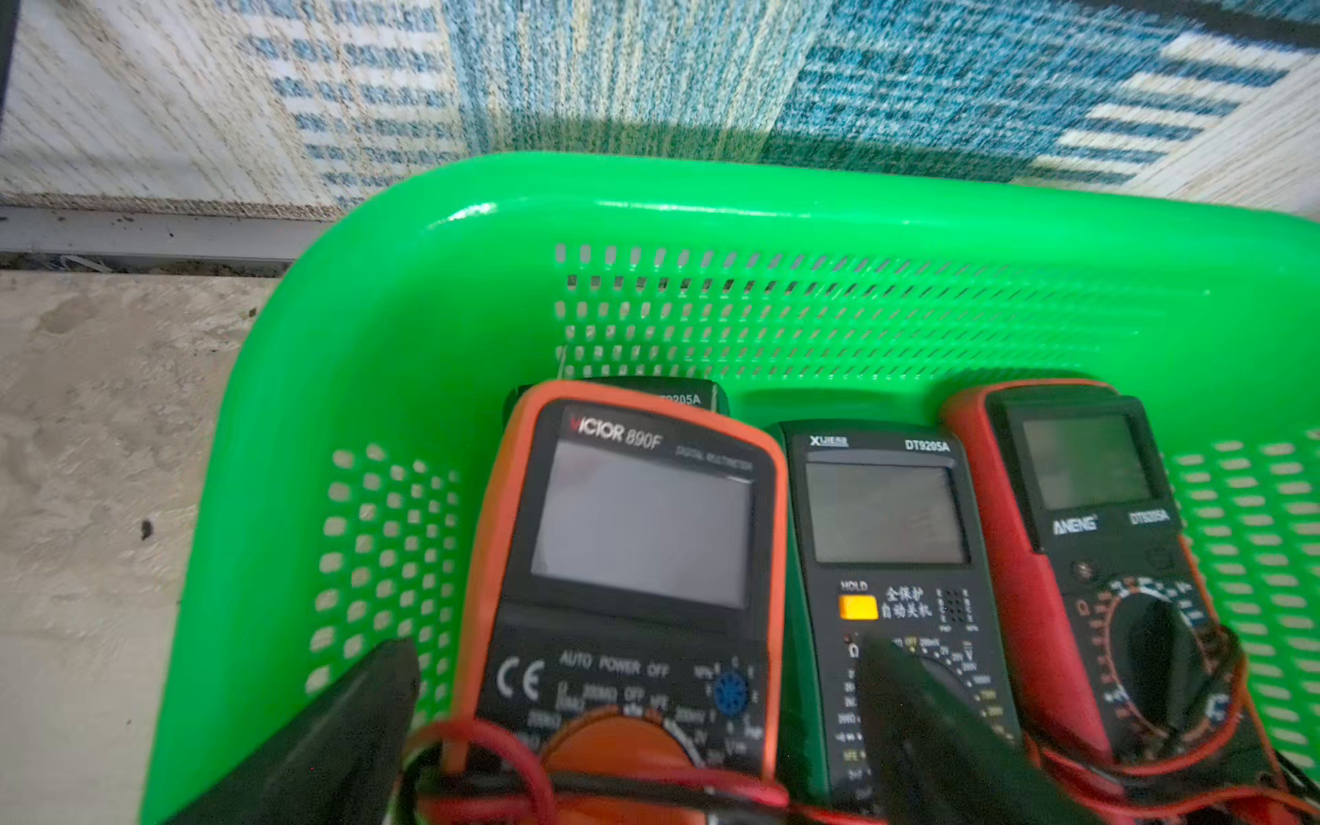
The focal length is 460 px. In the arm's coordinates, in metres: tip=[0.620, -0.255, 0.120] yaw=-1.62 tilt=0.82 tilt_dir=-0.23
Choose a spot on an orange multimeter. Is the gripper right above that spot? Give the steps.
Orange multimeter: pixel (629, 557)
Where the gripper would land: (638, 658)
Error right in the picture ≈ -0.002 m
Error up in the picture ≈ 0.019 m
Picture right, in the arm's axes = (cos(yaw), sin(yaw)) = (cos(-1.62), sin(-1.62)) = (-0.049, -0.999)
Picture up, in the arm's axes = (-sin(yaw), cos(yaw)) = (0.999, -0.049)
Move = error right × picture right + error up × picture up = -0.002 × (-0.049, -0.999) + 0.019 × (0.999, -0.049) = (0.019, 0.001) m
Goal = tip + move = (0.620, -0.255) + (0.019, 0.001) = (0.639, -0.254) m
Distance to move = √(0.019² + 0.001²) = 0.019 m
Lined up (within 0.02 m)? 0.019 < 0.02, so yes
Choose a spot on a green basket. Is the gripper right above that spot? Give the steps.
Green basket: pixel (643, 201)
Where the gripper would land: (638, 658)
Error right in the picture ≈ -0.001 m
Error up in the picture ≈ 0.101 m
Picture right, in the arm's axes = (cos(yaw), sin(yaw)) = (cos(-1.62), sin(-1.62)) = (-0.049, -0.999)
Picture up, in the arm's axes = (-sin(yaw), cos(yaw)) = (0.999, -0.049)
Move = error right × picture right + error up × picture up = -0.001 × (-0.049, -0.999) + 0.101 × (0.999, -0.049) = (0.101, -0.004) m
Goal = tip + move = (0.620, -0.255) + (0.101, -0.004) = (0.721, -0.259) m
Distance to move = √(0.101² + (-0.004)²) = 0.101 m
Lined up (within 0.02 m)? 0.101 ≥ 0.02, so no
